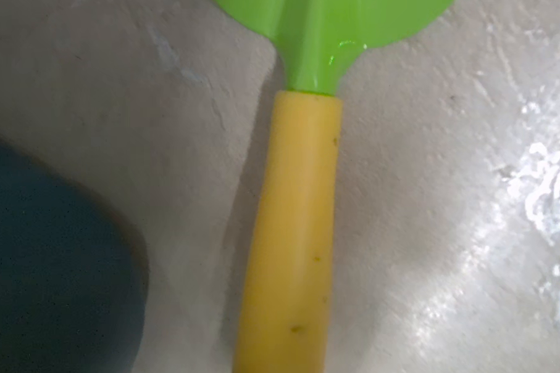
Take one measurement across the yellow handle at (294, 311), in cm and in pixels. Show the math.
True size ~ 2.1 cm
Endpoints: (241, 305), (330, 315)
Apparent size = sqrt((330 - 241)**2 + (315 - 305)**2) = 90 px
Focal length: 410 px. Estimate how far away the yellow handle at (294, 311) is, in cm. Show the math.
Distance = focal length * true size / apparent size = 410 * 2.1 / 90 = 9.6 cm
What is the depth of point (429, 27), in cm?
10.1
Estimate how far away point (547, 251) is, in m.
0.114
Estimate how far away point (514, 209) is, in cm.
11.1
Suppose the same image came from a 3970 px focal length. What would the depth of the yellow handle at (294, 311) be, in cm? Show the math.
Distance = focal length * true size / apparent size = 3970 * 2.1 / 90 = 92.6 cm
